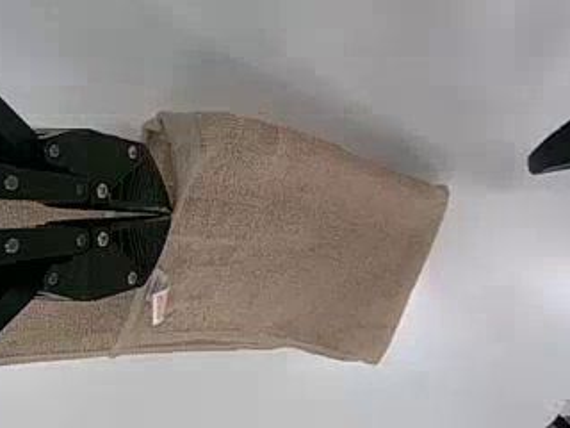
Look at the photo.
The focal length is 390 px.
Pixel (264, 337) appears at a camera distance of 32.5 centimeters.
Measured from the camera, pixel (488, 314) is 42.9 centimeters away.
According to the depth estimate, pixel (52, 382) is 31.7 centimeters from the camera.
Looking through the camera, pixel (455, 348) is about 43.9 centimeters away.
